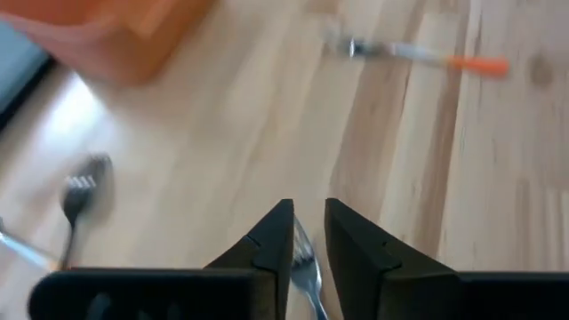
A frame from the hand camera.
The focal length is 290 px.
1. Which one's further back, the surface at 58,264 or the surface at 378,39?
the surface at 378,39
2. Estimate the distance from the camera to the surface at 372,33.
289 millimetres
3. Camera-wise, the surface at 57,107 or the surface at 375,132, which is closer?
the surface at 375,132
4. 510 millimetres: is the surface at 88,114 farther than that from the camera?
no
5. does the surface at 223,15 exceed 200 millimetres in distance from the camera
yes
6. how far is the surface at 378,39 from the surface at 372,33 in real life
10 millimetres
